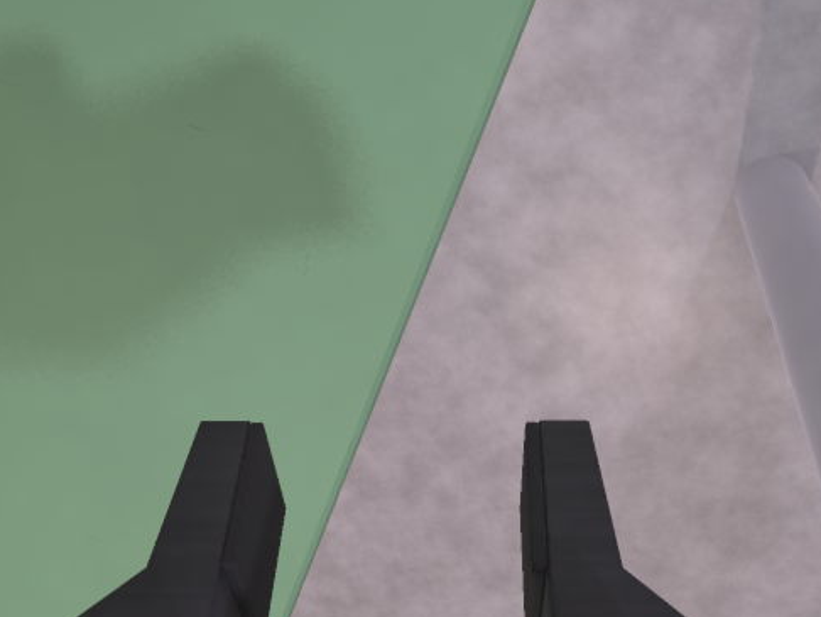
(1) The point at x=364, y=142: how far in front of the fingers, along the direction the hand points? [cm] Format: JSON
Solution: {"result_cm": 14.3}
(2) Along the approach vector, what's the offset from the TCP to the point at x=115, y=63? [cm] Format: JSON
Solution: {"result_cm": 16.1}
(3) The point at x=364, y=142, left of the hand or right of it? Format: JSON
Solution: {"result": "left"}
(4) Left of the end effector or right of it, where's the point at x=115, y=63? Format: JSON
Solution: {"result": "left"}
